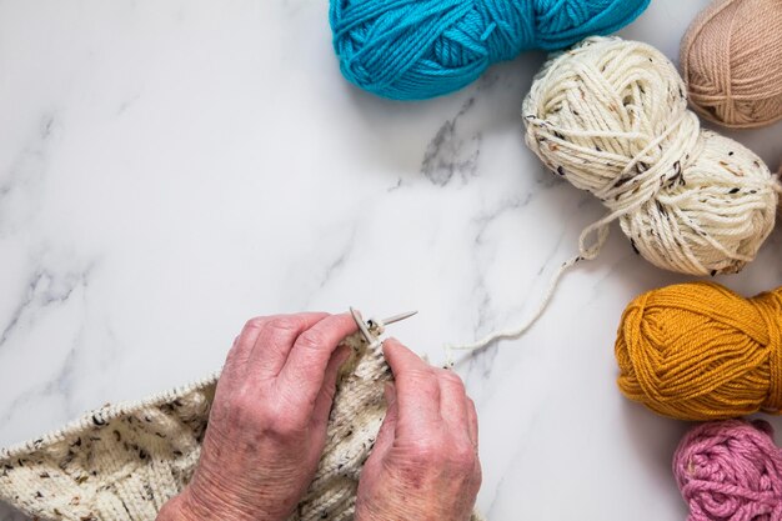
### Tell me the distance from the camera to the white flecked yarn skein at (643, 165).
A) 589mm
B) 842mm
B

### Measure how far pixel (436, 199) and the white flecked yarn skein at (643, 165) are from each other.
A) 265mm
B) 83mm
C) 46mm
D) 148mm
D

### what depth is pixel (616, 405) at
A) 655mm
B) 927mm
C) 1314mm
B

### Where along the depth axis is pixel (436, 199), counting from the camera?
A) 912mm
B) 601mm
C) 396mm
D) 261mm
A

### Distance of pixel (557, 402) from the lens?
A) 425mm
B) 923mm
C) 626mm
B

